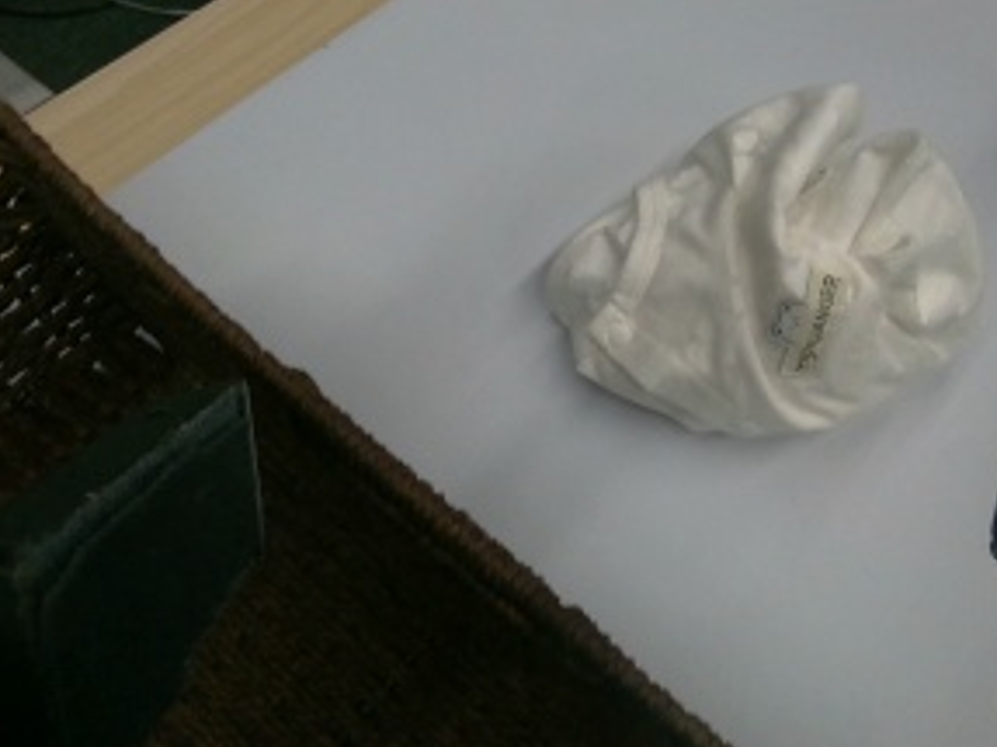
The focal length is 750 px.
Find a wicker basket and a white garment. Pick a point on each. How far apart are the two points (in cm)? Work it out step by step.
Wicker basket: at (397, 658), depth ≈ 26.2 cm
White garment: at (772, 290), depth ≈ 25.2 cm
Gap in the image plane ≈ 18.1 cm
Depth gap = 26.2 − 25.2 = 1.0 cm
Total distance = √(gap in the image plane² + depth gap²) = √(18.1² + 1.0²) = 18.1 cm
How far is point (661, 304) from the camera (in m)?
0.280
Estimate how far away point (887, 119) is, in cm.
40.6
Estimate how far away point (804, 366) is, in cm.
26.1
